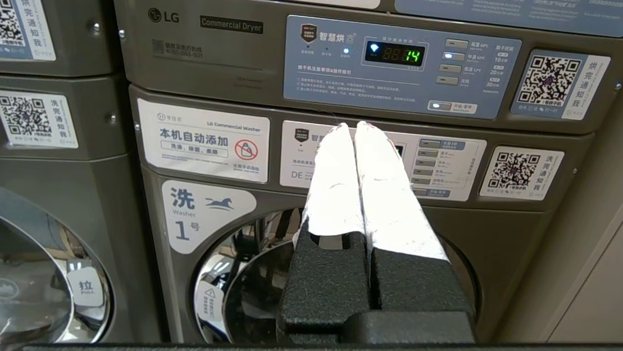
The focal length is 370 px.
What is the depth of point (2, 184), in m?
0.563
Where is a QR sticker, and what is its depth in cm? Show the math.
Location: (552, 71)
Edges: (546, 105), (553, 57)
Size in the image = √((553 − 546)² + (105 − 57)²) = 49 px
Actual size ≈ 6.1 cm
Depth = focal length × actual size / size in the image = 370 × 6.1 / 49 = 46.1 cm
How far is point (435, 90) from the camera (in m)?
0.450
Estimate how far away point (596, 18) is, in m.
0.415
